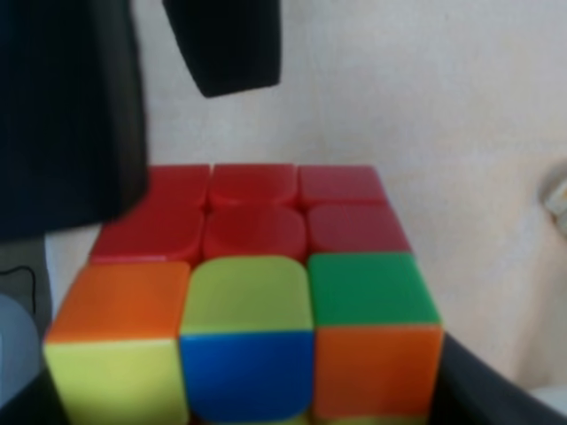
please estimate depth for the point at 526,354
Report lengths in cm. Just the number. 35.1
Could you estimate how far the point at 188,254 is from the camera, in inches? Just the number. 3.8
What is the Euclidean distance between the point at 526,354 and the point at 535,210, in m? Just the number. 0.099
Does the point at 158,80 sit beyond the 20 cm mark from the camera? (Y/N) Y
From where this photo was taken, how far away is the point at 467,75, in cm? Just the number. 41.4
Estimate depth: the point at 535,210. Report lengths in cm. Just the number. 38.0
